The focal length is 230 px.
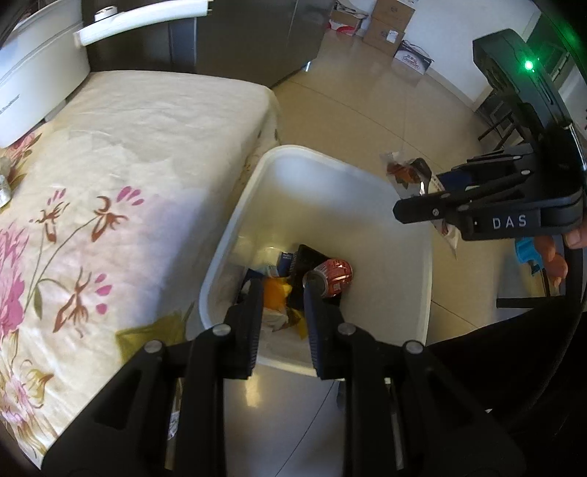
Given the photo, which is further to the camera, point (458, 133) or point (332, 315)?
point (458, 133)

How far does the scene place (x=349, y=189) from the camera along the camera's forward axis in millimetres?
272

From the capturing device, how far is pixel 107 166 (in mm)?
138

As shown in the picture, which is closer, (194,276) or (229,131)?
(194,276)

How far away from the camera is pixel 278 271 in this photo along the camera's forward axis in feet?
1.38

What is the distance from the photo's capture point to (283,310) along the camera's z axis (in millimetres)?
353

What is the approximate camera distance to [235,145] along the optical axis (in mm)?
171

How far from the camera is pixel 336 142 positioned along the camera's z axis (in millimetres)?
645

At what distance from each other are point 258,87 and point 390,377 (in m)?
0.27

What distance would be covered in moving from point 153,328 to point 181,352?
5.9cm

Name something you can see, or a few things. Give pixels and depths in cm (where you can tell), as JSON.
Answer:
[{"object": "floral cloth", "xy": [128, 165], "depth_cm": 14.2}, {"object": "silver snack wrapper", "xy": [397, 170], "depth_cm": 14.6}, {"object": "red can", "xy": [336, 275], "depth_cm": 37.4}, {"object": "white plastic bin", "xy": [323, 157], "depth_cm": 24.6}, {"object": "orange scrap", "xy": [277, 289], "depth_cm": 35.5}, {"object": "white appliance", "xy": [33, 80]}]

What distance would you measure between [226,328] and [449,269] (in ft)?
2.38

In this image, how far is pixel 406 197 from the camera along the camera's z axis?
0.15 m

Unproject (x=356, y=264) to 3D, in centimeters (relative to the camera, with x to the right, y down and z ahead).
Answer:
(13.0, 5.9, 38.5)

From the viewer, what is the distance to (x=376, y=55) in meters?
1.34

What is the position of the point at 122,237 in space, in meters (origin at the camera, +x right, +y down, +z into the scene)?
(-0.104, 0.004, 0.119)

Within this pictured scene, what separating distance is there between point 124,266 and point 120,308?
0.084 feet

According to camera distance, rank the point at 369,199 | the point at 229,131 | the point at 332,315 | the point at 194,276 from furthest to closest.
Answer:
the point at 369,199 > the point at 229,131 > the point at 194,276 > the point at 332,315
